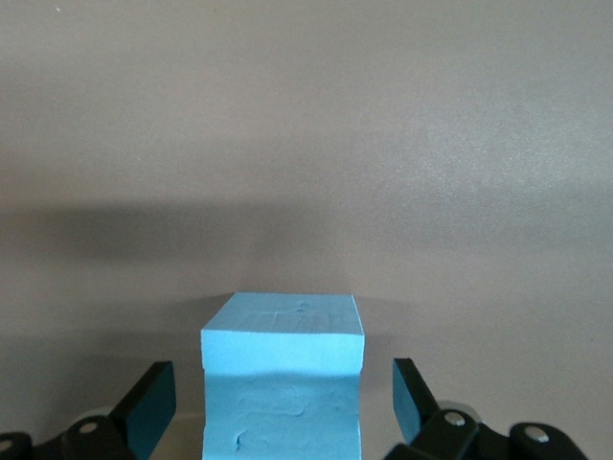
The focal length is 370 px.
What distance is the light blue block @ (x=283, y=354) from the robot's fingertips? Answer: 3.0 cm.
